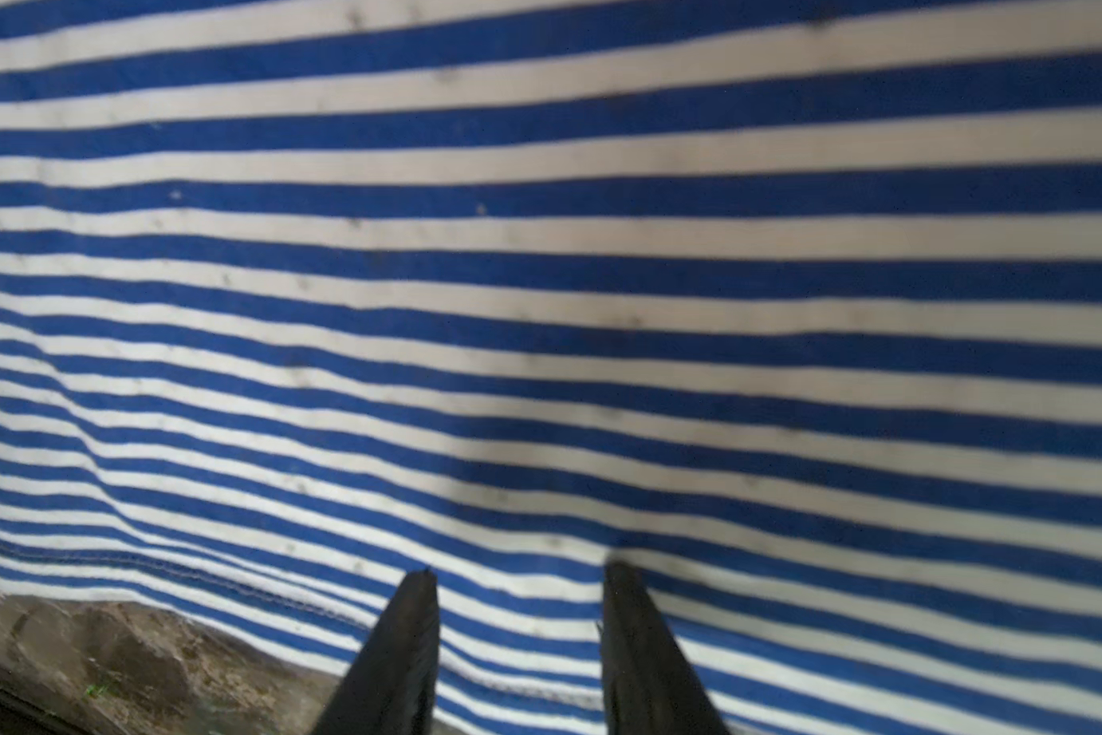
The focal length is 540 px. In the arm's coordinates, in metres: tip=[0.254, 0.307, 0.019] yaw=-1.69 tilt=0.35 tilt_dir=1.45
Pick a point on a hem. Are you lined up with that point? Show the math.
Hem: at (178, 574)
Spot straight below the gripper: (536, 559)
Error right in the image ≈ -0.104 m
Error up in the image ≈ -0.046 m
Image right, in the arm's axes = (cos(yaw), sin(yaw)) = (cos(-1.69), sin(-1.69)) = (-0.119, -0.993)
Image up, in the arm's axes = (-sin(yaw), cos(yaw)) = (0.993, -0.119)
Move = error right * image right + error up * image up = -0.104 * (-0.119, -0.993) + (-0.046) * (0.993, -0.119) = (-0.033, 0.109) m
New position = tip + move = (0.254, 0.307) + (-0.033, 0.109) = (0.221, 0.416) m
Length of the move = sqrt((-0.033)^2 + 0.109^2) = 0.114 m
Lined up (within 0.02 m)? 0.114 >= 0.02, so no
